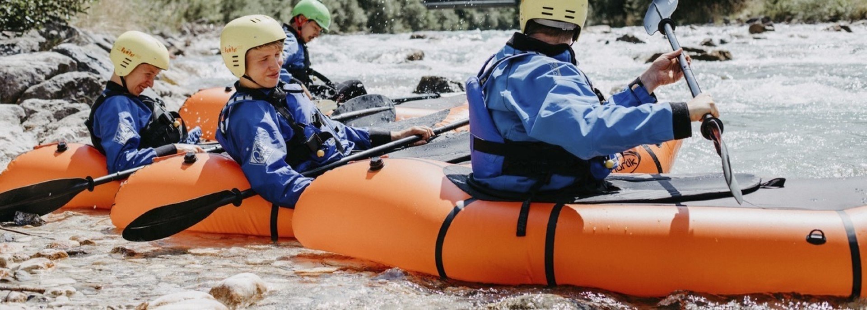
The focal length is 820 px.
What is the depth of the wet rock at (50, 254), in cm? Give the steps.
Edges: (35, 253), (68, 256)
Actual size ≈ 14.1 cm
Apparent size = √((68 - 35)² + (256 - 253)²) = 33 px
Depth = focal length · actual size / apparent size = 820 · 14.1 / 33 = 350.4 cm
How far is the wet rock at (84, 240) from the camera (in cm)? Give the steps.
Edges: (69, 238), (96, 243)
Actual size ≈ 12.7 cm
Apparent size = √((96 - 69)² + (243 - 238)²) = 27 px
Depth = focal length · actual size / apparent size = 820 · 12.7 / 27 = 385.7 cm
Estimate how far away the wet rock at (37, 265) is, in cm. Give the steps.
Edges: (15, 268), (55, 263)
Actual size ≈ 15.8 cm
Apparent size = √((55 - 15)² + (268 - 263)²) = 40 px
Depth = focal length · actual size / apparent size = 820 · 15.8 / 40 = 323.9 cm
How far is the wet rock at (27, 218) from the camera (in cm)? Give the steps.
Edges: (13, 218), (45, 222)
Actual size ≈ 17.3 cm
Apparent size = √((45 - 13)² + (222 - 218)²) = 32 px
Depth = focal length · actual size / apparent size = 820 · 17.3 / 32 = 443.3 cm
